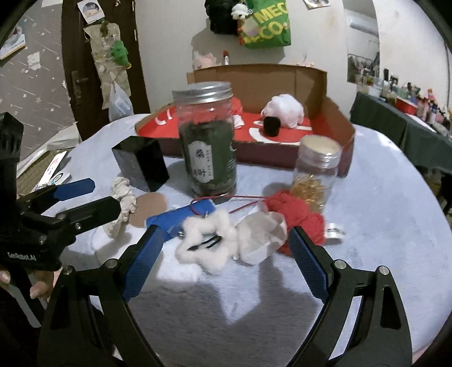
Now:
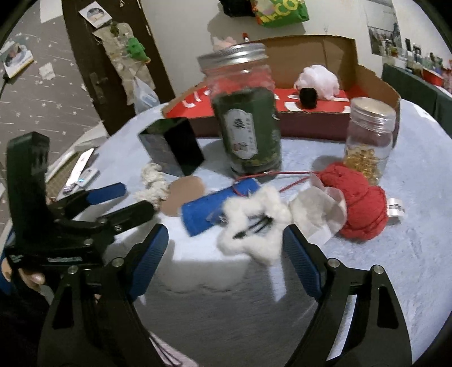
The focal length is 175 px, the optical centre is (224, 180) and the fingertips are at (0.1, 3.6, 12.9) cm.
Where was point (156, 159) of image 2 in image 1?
[125, 173]
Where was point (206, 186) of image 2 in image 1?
[169, 203]
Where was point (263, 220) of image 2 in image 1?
[215, 238]
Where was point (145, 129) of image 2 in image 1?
[119, 144]
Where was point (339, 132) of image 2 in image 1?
[292, 162]
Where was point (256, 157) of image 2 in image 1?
[212, 182]
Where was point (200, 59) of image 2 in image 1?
[174, 93]
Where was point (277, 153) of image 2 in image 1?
[232, 178]
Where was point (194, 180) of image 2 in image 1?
[159, 196]
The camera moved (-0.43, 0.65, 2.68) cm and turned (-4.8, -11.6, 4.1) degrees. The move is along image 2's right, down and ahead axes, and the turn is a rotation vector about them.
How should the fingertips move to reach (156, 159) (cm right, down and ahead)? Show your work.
In image 1: (125, 173)
Lens distortion: too large to triangulate
Depth ≈ 22.7 cm
Right of the camera ≈ -9.4 cm
Down from the camera ≈ -2.9 cm
Offset = (right, down, depth) - fingertips = (-9.4, -2.9, 22.7) - (0.1, 3.6, 12.9) = (-9.5, -6.5, 9.8) cm
Between the fingers? no
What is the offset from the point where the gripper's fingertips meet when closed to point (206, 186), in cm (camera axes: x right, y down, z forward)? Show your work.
In image 1: (169, 203)
Lens distortion: small
Without the rotation = (169, 203) rotated by (4.8, 11.6, -4.1) degrees = (208, 190)
Parallax in y = 190 - 186 = 4 px, too small to triangulate
Depth ≈ 19.1 cm
Right of the camera = (x - centre x) * depth / focal length = (206 - 224) * 19.1 / 175 = -2.0 cm
Down from the camera = (y - centre y) * depth / focal length = (186 - 180) * 19.1 / 175 = 0.7 cm
Offset = (right, down, depth) - fingertips = (-2.0, 0.7, 19.1) - (0.1, 3.6, 12.9) = (-2.1, -2.9, 6.2) cm
Between the fingers? no
